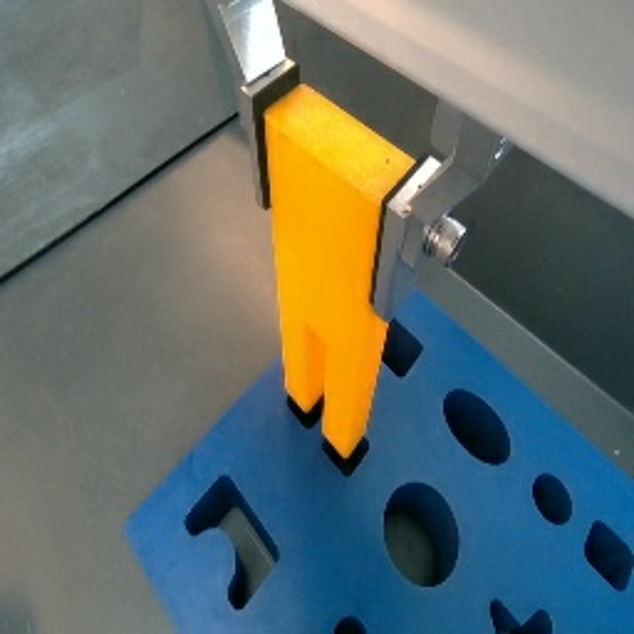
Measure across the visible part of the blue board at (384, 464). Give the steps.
Physical size ≈ 25.9 cm
Edge pixels: (182, 464), (610, 464)
Size in pixels = 610 - 182 = 428 px
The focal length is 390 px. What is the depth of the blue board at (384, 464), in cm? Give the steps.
Distance = focal length · physical size / size in pixels = 390 · 25.9 / 428 = 23.6 cm
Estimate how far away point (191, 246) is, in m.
0.375
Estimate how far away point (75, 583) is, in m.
0.243
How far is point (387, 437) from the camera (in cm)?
23.9
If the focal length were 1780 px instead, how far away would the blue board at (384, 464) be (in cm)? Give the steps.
Distance = focal length · physical size / size in pixels = 1780 · 25.9 / 428 = 107.7 cm
